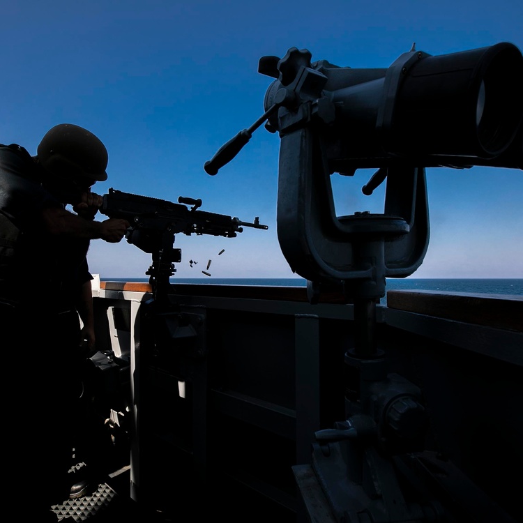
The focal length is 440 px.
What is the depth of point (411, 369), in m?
1.221
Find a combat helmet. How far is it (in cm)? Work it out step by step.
Position in the image: (73, 154)
Opposite edges: (42, 139), (106, 171)
Size in pixels = √((106 - 42)² + (171 - 139)²) = 72 px
Real size ≈ 28.1 cm
Distance = focal length × real size / size in pixels = 440 × 28.1 / 72 = 171.7 cm
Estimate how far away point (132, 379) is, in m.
2.102
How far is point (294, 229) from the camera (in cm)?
84.6
